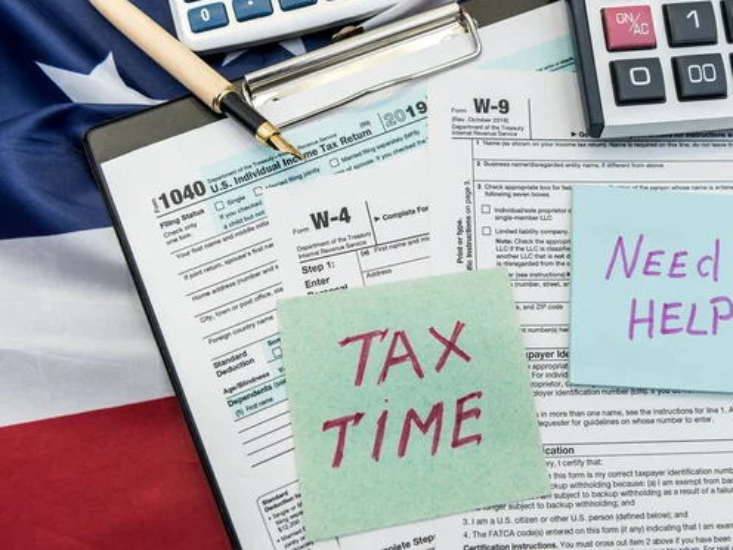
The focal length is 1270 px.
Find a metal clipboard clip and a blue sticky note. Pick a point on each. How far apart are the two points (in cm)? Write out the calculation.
Metal clipboard clip: pixel (370, 62), depth ≈ 49.9 cm
Blue sticky note: pixel (671, 292), depth ≈ 48.0 cm
Gap across the image ≈ 14.6 cm
Depth gap = 49.9 - 48.0 = 1.9 cm
Total distance = sqrt(gap across the image^2 + depth gap^2) = sqrt(14.6^2 + 1.9^2) = 14.7 cm
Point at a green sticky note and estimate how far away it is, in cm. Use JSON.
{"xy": [408, 402], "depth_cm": 46.7}
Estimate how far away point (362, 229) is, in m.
0.48
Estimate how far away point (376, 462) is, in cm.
46.3
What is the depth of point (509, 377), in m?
0.47
